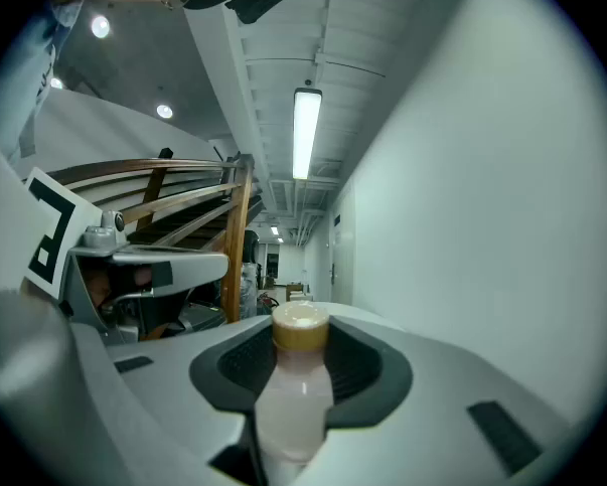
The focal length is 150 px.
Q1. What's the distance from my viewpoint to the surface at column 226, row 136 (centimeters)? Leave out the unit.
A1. 284.4

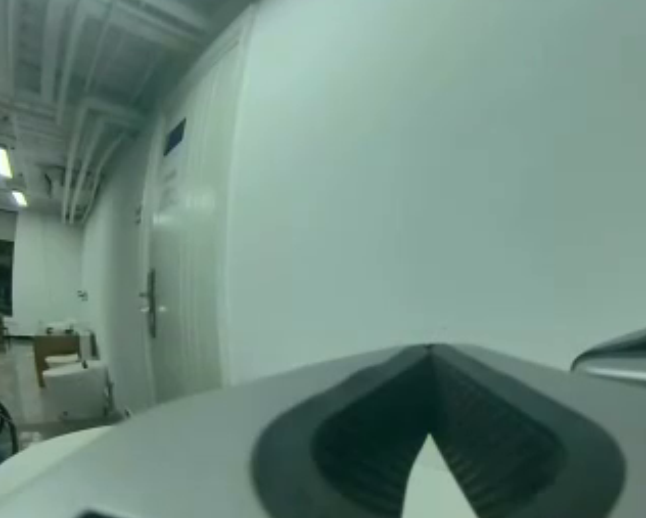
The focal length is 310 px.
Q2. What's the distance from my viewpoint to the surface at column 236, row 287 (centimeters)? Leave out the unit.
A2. 79.5

